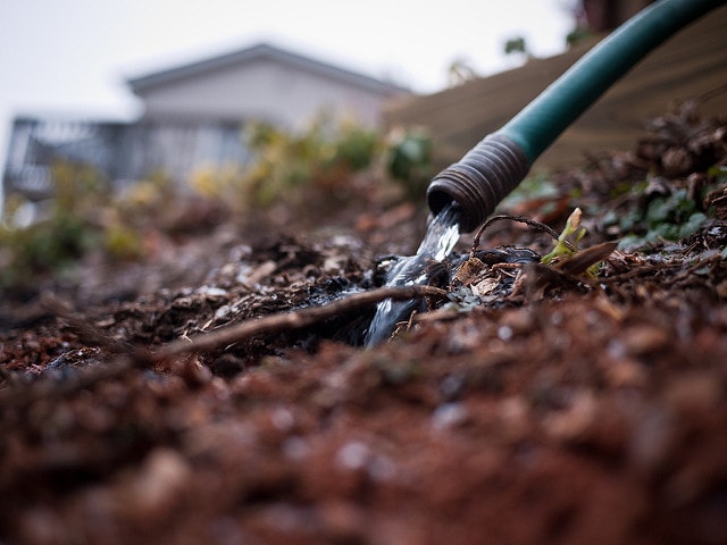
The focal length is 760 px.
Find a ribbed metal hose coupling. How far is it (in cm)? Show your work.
Pixel: (479, 179)
Edge pixels: (434, 215), (520, 148)
Apparent size = √((520 - 434)² + (215 - 148)²) = 109 px
Actual size ≈ 4.7 cm
Depth = focal length × actual size / apparent size = 760 × 4.7 / 109 = 32.8 cm
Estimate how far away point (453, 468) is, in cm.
17.5
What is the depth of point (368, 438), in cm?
18.7
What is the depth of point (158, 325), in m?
0.35
